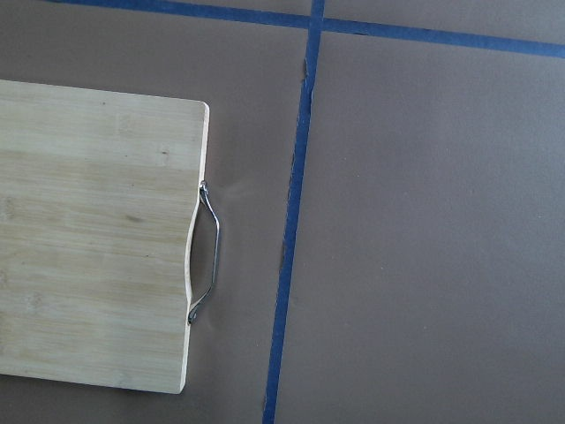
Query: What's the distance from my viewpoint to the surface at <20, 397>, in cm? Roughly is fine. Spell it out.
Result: Thirty-six centimetres
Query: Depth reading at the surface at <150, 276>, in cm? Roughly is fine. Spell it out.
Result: Thirty-three centimetres
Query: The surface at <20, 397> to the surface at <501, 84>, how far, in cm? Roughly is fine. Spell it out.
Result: Forty-nine centimetres
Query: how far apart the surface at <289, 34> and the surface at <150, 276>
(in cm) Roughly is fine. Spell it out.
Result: Twenty-three centimetres
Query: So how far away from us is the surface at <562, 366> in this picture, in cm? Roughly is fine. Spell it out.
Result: Thirty-five centimetres
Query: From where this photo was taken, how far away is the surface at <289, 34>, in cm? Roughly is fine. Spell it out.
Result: Thirty-three centimetres
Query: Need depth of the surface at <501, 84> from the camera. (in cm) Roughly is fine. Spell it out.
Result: Thirty-three centimetres
